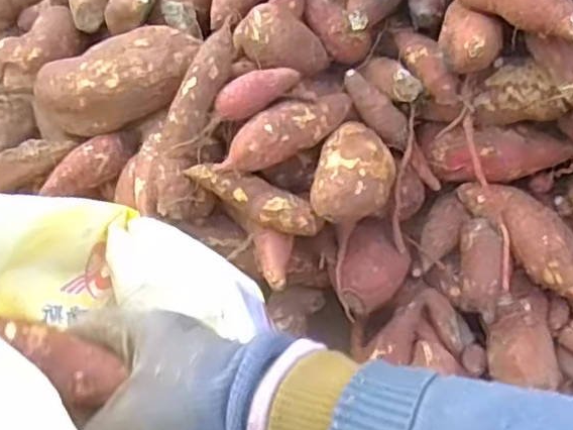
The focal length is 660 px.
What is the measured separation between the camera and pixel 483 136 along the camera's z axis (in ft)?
2.11

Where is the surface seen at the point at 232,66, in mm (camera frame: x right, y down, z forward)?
(-50, -137, 607)

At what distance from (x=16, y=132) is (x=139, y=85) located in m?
0.20

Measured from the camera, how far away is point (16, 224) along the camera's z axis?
50.7cm

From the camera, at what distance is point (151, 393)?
35.3cm

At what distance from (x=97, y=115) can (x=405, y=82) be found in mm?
306

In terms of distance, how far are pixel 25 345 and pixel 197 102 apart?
0.982 ft

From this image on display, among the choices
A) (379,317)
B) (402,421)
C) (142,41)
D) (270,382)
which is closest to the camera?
(402,421)

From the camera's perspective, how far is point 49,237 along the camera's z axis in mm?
566

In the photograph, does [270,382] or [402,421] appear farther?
[270,382]

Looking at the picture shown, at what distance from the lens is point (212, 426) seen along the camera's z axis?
0.34 m

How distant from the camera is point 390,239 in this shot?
0.67 meters

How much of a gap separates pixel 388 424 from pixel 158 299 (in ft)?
0.90

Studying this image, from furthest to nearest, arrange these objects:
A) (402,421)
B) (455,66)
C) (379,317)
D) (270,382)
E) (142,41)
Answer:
1. (379,317)
2. (142,41)
3. (455,66)
4. (270,382)
5. (402,421)

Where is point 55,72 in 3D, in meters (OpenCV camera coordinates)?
(-0.239, -0.148, 0.680)

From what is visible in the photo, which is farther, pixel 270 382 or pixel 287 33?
pixel 287 33

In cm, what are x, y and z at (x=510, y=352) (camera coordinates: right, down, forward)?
(21.9, 13.4, 66.0)

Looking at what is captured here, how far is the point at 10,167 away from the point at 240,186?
27.0 centimetres

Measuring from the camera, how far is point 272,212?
605 millimetres

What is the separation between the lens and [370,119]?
0.64 meters

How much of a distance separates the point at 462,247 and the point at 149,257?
30.8 cm

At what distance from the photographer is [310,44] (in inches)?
24.17

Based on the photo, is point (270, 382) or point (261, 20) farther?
point (261, 20)
